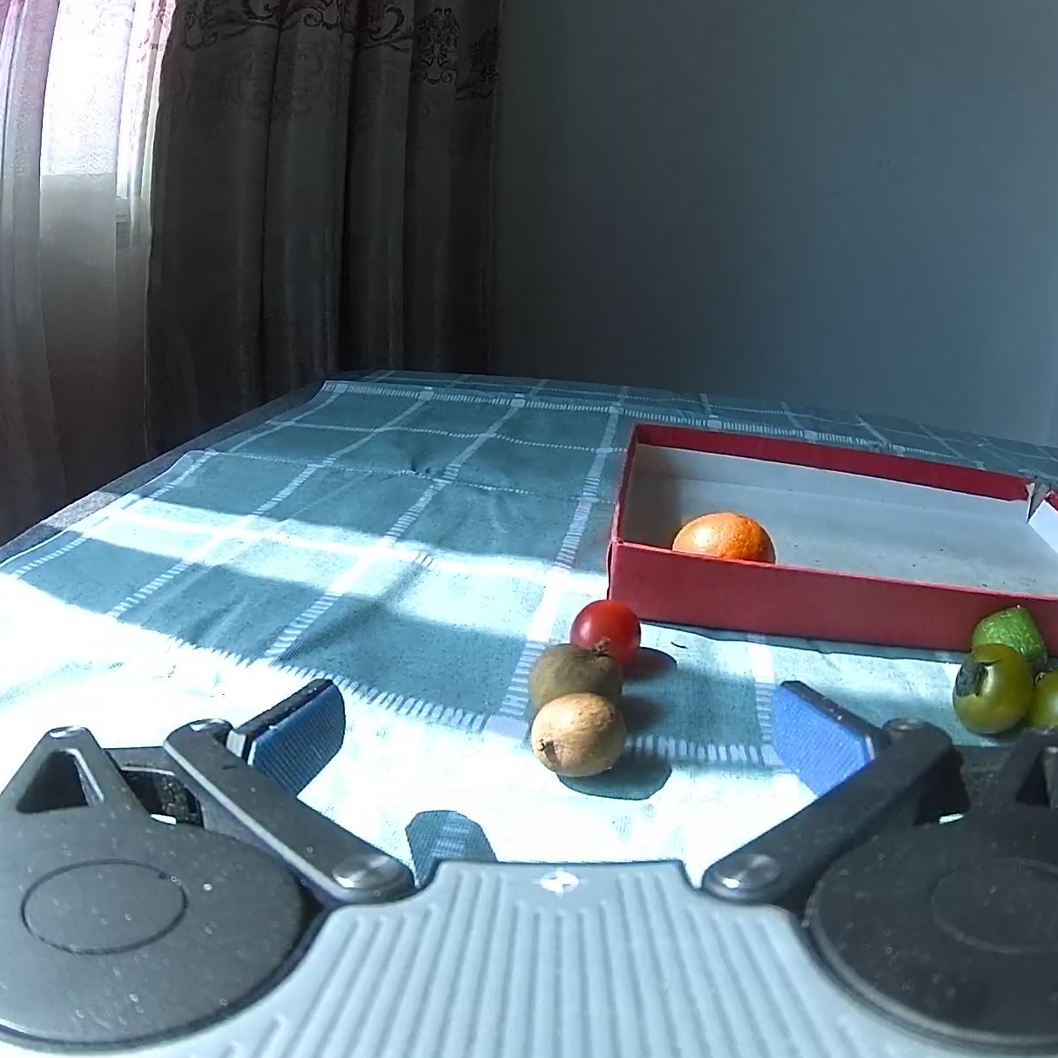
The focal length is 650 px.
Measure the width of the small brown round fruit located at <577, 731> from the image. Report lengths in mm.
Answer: 26 millimetres
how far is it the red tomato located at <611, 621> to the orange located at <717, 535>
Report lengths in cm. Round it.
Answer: 6 centimetres
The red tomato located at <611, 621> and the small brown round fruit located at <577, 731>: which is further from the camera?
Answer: The red tomato
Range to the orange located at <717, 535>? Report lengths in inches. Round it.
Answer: 10 inches
